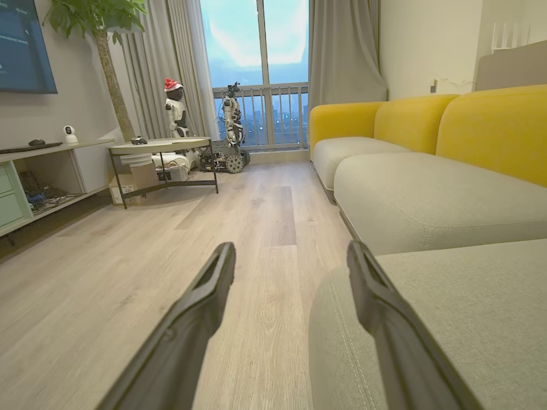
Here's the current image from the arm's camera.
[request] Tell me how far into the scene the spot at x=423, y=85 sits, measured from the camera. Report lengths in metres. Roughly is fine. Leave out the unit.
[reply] 2.38
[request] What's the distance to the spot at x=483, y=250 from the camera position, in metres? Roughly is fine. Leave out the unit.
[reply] 0.49
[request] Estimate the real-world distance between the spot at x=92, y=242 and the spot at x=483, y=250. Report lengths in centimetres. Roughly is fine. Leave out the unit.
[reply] 182
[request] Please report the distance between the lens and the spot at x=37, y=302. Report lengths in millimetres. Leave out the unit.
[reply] 1135
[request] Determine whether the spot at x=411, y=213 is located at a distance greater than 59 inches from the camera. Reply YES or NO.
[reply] NO
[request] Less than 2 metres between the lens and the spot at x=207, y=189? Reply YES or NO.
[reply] NO
